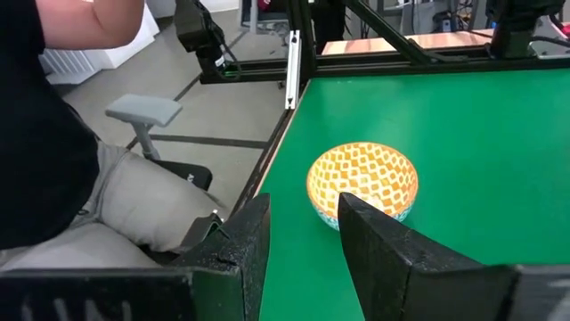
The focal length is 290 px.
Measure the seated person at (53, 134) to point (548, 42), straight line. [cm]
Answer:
93
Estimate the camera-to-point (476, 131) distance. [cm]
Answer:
41
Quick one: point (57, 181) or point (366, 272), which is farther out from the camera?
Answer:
point (57, 181)
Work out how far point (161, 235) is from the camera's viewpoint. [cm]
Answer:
71
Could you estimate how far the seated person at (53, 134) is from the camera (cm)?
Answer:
59
